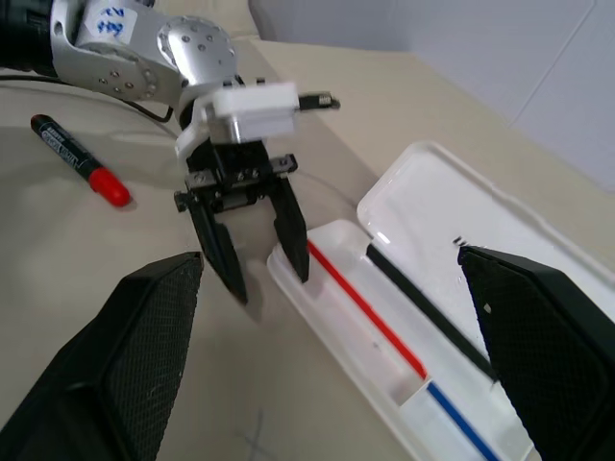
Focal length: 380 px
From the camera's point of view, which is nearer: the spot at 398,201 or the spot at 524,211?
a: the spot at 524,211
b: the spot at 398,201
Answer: a: the spot at 524,211
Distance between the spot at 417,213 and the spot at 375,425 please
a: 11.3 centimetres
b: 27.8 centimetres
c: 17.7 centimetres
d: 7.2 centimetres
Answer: c: 17.7 centimetres
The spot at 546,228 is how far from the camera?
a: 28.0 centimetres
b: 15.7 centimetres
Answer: a: 28.0 centimetres
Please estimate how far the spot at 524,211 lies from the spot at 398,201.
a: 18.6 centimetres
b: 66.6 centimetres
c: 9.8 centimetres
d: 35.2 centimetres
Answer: c: 9.8 centimetres
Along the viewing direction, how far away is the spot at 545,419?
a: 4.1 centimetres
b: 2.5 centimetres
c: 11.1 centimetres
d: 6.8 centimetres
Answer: d: 6.8 centimetres
